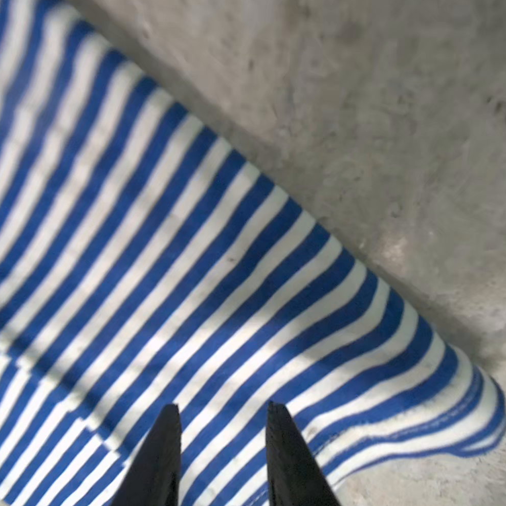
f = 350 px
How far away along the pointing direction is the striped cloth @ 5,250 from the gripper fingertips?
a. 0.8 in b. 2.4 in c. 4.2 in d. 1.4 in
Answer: d. 1.4 in
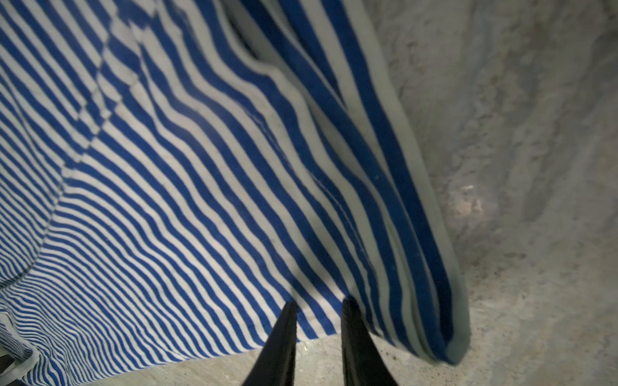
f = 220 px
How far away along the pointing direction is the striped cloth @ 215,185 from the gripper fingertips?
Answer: 0.5 in.
